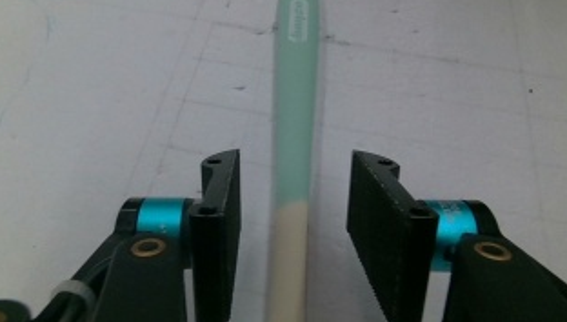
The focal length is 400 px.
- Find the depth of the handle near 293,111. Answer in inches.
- roughly 5.4 inches
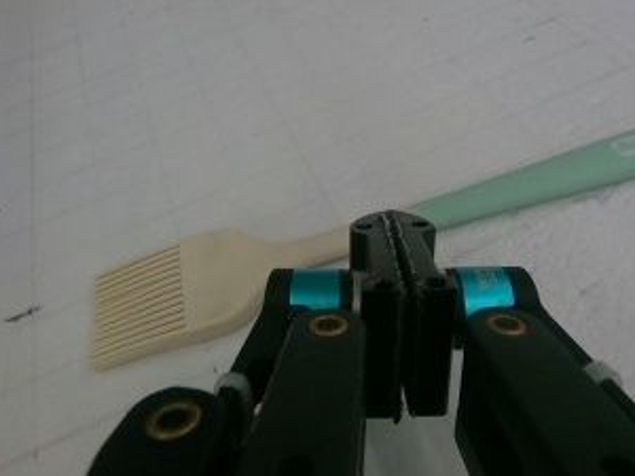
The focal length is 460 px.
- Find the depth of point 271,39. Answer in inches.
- roughly 8.1 inches
